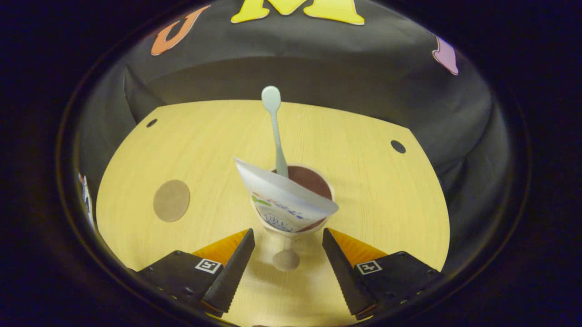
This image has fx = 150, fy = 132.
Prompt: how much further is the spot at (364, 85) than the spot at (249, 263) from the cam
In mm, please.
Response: Roughly 166 mm.

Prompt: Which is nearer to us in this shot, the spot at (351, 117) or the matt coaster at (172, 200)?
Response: The matt coaster at (172, 200).

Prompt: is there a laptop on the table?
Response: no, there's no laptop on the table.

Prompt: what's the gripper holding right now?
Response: it doesn't look like it's holding anything, its jaws are open around the front of a cup.

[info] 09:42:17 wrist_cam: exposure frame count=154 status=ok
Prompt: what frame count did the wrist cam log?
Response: the wrist cam logged a frame count of 154.

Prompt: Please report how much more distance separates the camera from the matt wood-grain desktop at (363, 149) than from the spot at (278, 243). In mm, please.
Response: Roughly 128 mm.

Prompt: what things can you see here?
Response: a cup with a peeled-back lid, a pale spoon, a round brown disc, a wooden table, gripper jaws, colourful letters on dark fabric

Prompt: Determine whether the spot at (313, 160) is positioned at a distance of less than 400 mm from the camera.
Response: Yes.

